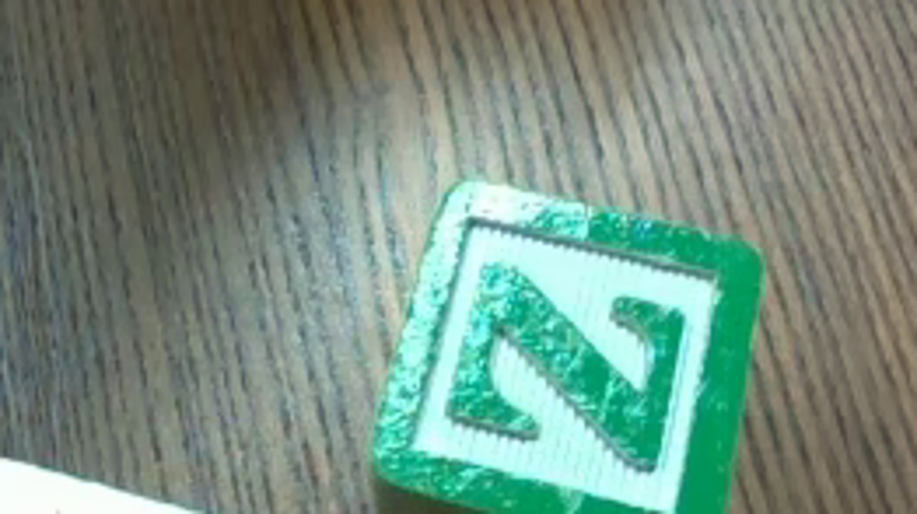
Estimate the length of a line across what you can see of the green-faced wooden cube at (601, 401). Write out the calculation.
True size ≈ 3.0 cm
Opposite edges: (396, 357), (735, 430)
Apparent size = sqrt((735 - 396)^2 + (430 - 357)^2) = 347 px
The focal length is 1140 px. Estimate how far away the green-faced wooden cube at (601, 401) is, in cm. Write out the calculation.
Distance from the camera = focal length * true size / apparent size = 1140 * 3.0 / 347 = 9.9 cm
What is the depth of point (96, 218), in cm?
14.1
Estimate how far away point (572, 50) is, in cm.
14.7
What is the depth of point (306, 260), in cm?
13.7
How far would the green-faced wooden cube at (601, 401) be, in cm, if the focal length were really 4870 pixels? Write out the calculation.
Distance from the camera = focal length * true size / apparent size = 4870 * 3.0 / 347 = 42.1 cm
